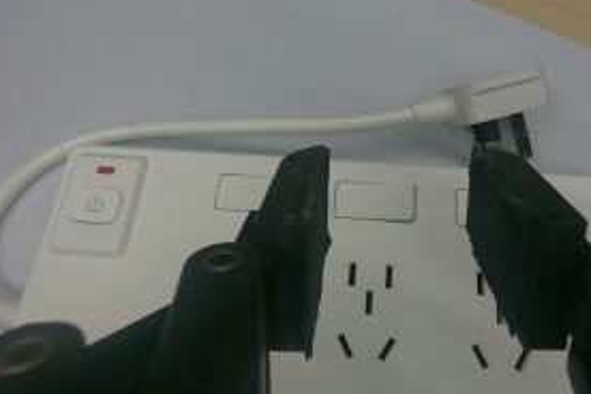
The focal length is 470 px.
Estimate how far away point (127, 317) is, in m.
0.157
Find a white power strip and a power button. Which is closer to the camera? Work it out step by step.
White power strip: at (418, 352), depth ≈ 15.0 cm
Power button: at (93, 202), depth ≈ 17.0 cm
Compare the depths: 15.0 < 17.0
Answer: white power strip
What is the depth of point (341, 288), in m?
0.158
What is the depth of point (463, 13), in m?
0.231
